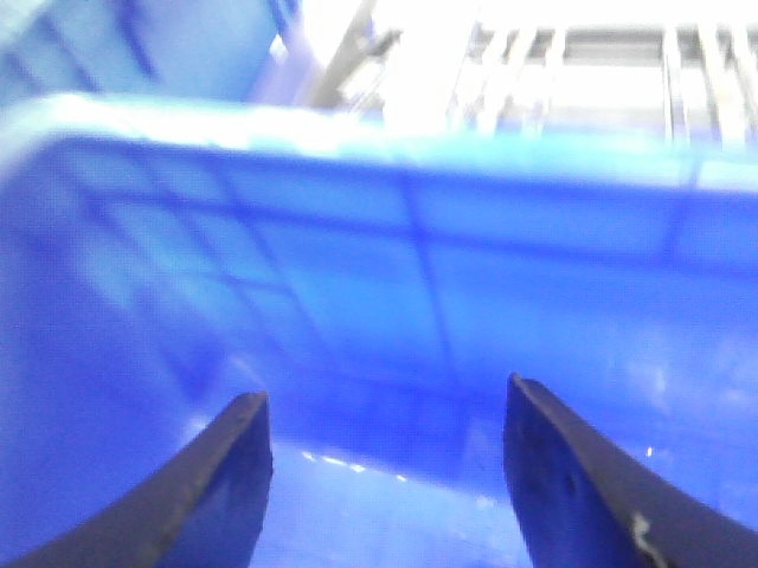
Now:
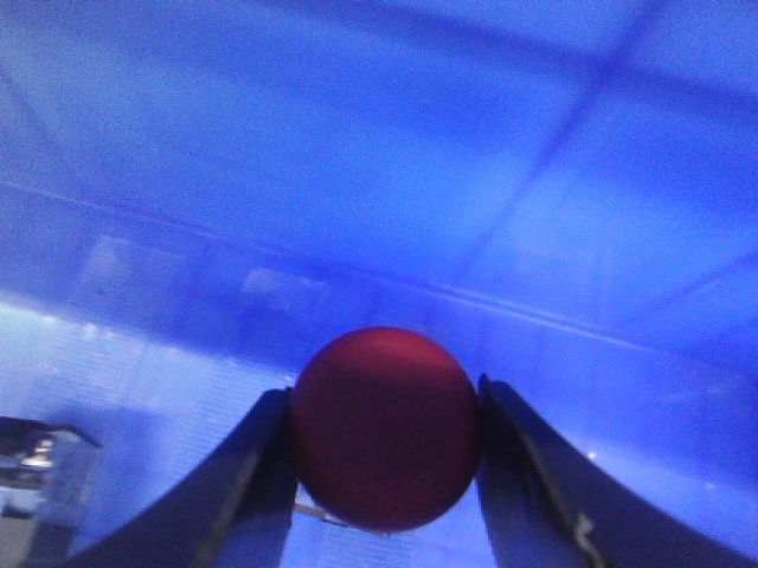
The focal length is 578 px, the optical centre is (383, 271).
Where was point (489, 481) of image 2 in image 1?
on the gripper
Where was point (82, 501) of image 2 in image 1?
out of view
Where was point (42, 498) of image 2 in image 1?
out of view
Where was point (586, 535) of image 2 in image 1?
on the gripper
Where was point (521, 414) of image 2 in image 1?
on the gripper
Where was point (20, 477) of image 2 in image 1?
out of view
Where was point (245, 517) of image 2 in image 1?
on the gripper
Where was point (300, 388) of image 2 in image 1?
on the gripper
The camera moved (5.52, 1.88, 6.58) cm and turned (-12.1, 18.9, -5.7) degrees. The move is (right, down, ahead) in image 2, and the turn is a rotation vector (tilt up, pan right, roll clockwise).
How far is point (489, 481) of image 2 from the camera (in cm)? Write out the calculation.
In image 1: it moves with the camera, so can't triangulate
Depth by eye: about 10.5 cm
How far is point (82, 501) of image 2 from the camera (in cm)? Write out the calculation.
In image 1: out of view, so can't triangulate
Depth by eye: about 17.3 cm
